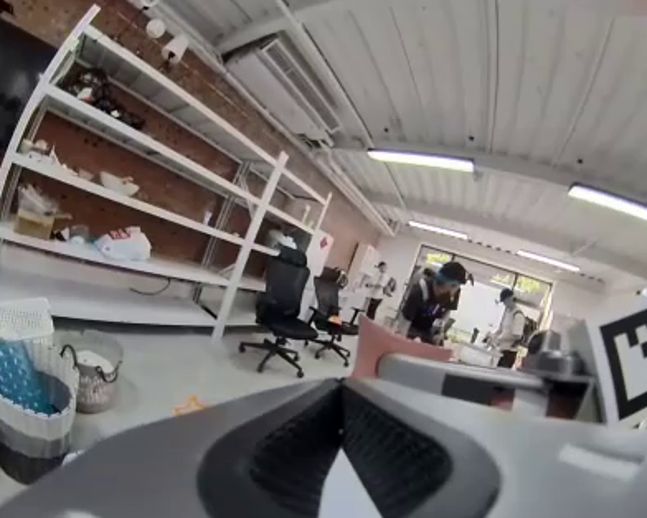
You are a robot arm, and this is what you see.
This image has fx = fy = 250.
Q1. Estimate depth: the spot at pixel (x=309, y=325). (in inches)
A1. About 94.8 inches.

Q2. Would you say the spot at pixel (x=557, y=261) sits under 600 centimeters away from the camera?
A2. Yes.

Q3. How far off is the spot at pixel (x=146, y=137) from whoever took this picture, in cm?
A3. About 138.2 centimeters.

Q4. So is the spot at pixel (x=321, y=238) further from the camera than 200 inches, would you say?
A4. No.

